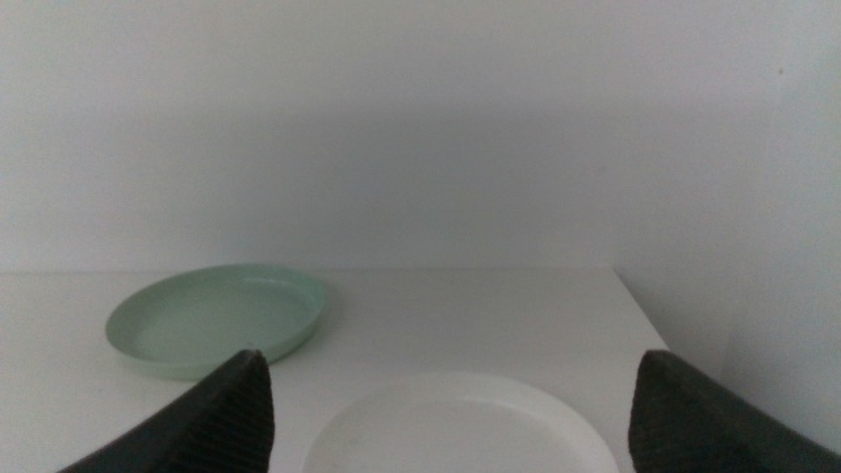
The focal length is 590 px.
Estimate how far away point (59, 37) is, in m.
0.568
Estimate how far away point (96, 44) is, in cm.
57.0
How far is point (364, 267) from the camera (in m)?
0.664
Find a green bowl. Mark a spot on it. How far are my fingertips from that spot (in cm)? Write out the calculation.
Where the fingertips would meet: pixel (448, 399), depth ≈ 11.9 cm
Green bowl: pixel (217, 310), depth ≈ 57.4 cm
Ahead = object depth − fingertip depth = 57.4 − 11.9 = 45.5 cm
Right of the fingertips ≈ -19.5 cm
Down from the fingertips ≈ 3.7 cm
Total distance = √(ahead² + right² + down²) = √(45.5² + (-19.5)² + 3.7²) = 49.6 cm
